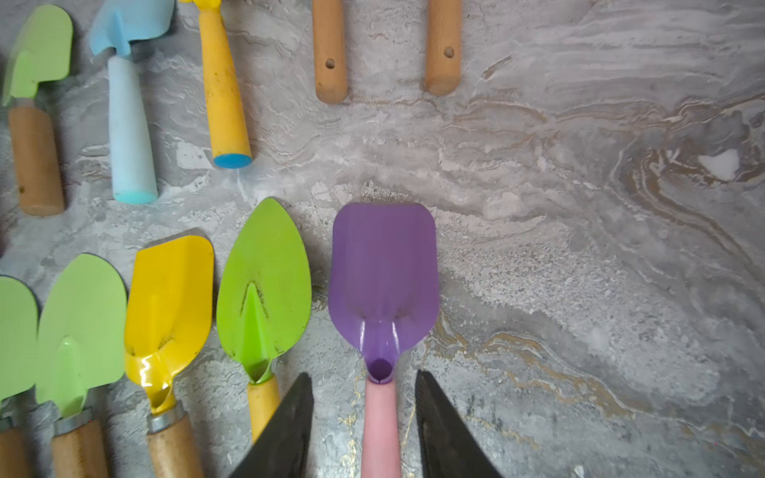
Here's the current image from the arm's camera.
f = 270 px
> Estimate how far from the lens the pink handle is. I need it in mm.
It's about 151 mm away.
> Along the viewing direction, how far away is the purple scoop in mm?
The camera is 165 mm from the purple scoop.
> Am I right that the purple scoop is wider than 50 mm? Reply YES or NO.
YES
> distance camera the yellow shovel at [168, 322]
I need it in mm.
176 mm, roughly.
